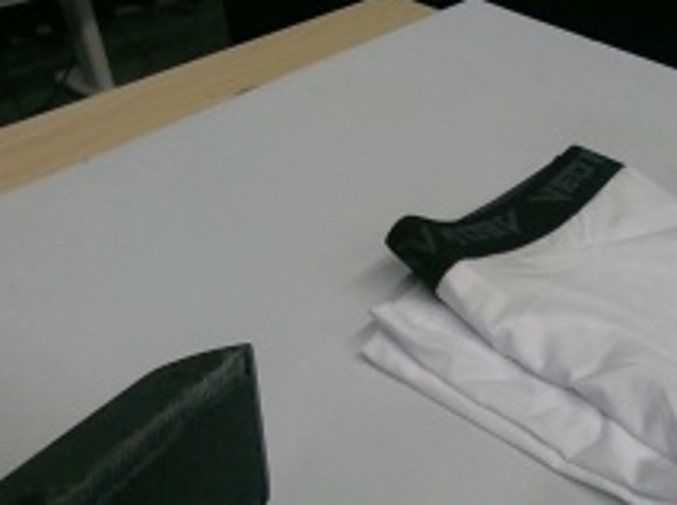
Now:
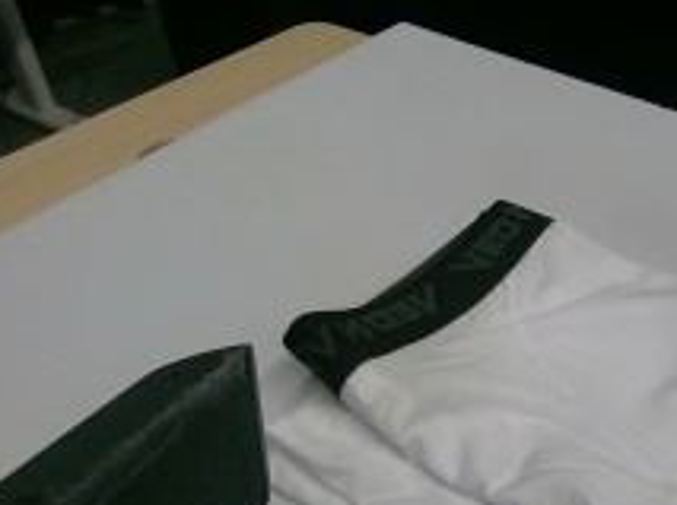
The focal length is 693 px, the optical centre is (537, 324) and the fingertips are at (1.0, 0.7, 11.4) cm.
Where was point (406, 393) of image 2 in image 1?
[497, 291]
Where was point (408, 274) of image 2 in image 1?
[493, 200]
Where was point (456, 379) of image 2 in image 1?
[540, 285]
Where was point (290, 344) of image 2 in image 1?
[392, 242]
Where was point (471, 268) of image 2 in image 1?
[549, 200]
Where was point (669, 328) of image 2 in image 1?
out of view
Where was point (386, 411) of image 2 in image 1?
[479, 304]
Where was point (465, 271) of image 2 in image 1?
[544, 202]
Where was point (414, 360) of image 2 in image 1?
[504, 265]
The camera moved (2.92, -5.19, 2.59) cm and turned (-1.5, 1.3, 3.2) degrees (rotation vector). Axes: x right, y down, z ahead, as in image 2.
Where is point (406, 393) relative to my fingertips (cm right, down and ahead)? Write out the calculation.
In image 1: (497, 291)
Lens distortion: small
Corrected for the turn = (497, 291) rotated by (1.5, -1.3, -3.2) degrees = (479, 275)
Shift in y = 275 - 393 = -118 px
Pixels from centre = 275 - 324 = -49 px
Depth = (focal length * move down - pixels from centre * move ahead) / shift = (693 * (-5.19) - (-49) * 2.59) / (-118) = (-3596.67 - (-126.91)) / (-118) = -3469.76 / (-118) = 29.4 cm
Right of the camera = (x - centre x) * depth / focal length = (406 - 537) * 29.4 / 693 = -5.6 cm
Down from the camera = (y - centre y) * depth / focal length = (393 - 324) * 29.4 / 693 = 2.9 cm
From the fingertips = (right, down, depth) - fingertips = (-5.6, 2.9, 29.4) - (1.0, 0.7, 11.4) = (-6.6, 2.2, 18.0) cm
Between the fingers? no
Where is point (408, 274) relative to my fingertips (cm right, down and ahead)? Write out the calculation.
In image 1: (493, 200)
Lens distortion: small
Corrected for the turn = (493, 200) rotated by (1.5, -1.3, -3.2) degrees = (470, 184)
Shift in y = 184 - 274 = -90 px
Pixels from centre = 184 - 324 = -140 px
Depth = (focal length * move down - pixels from centre * move ahead) / shift = (693 * (-5.19) - (-140) * 2.59) / (-90) = (-3596.67 - (-362.6)) / (-90) = -3234.07 / (-90) = 35.9 cm
Right of the camera = (x - centre x) * depth / focal length = (408 - 537) * 35.9 / 693 = -6.7 cm
Down from the camera = (y - centre y) * depth / focal length = (274 - 324) * 35.9 / 693 = -2.6 cm
From the fingertips = (right, down, depth) - fingertips = (-6.7, -2.6, 35.9) - (1.0, 0.7, 11.4) = (-7.7, -3.3, 24.5) cm
Between the fingers? no
